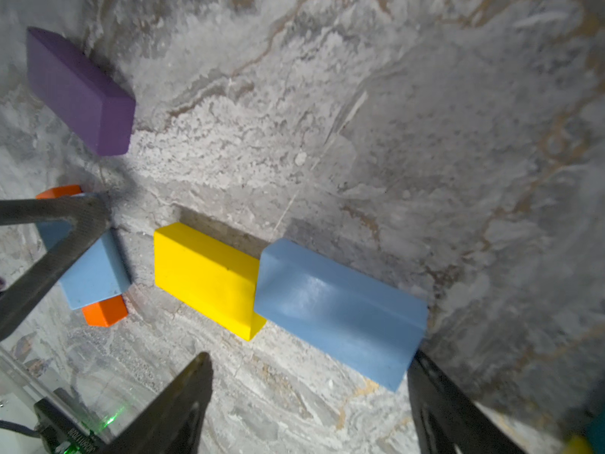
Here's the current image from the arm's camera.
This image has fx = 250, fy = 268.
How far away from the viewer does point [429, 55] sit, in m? 0.070 m
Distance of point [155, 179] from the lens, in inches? 5.3 in
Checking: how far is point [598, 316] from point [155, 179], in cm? 17.7 cm
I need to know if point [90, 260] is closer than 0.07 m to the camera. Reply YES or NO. NO
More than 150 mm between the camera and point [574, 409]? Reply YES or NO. NO
